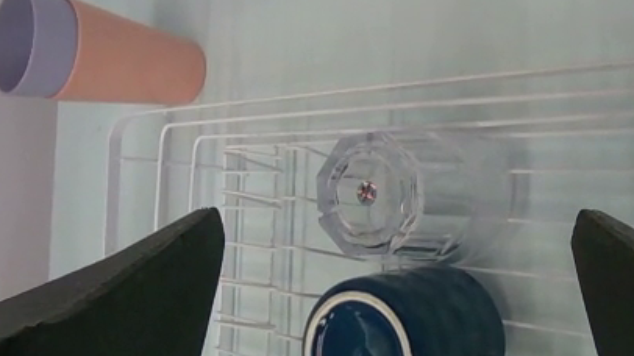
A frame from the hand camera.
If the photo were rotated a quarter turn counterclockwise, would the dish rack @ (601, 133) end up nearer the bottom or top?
top
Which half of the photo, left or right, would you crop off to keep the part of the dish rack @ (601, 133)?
left
